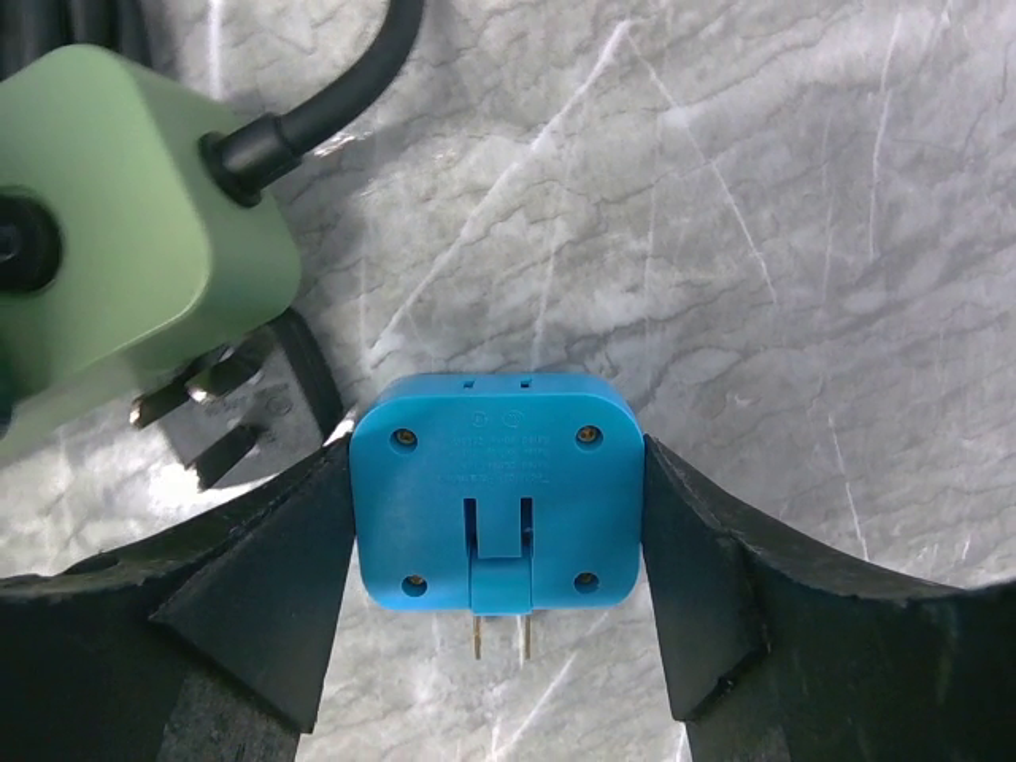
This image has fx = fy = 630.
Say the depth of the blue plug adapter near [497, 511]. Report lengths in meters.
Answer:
It's about 0.135 meters away.
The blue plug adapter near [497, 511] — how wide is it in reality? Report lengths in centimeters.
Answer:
6.2 centimeters or so.
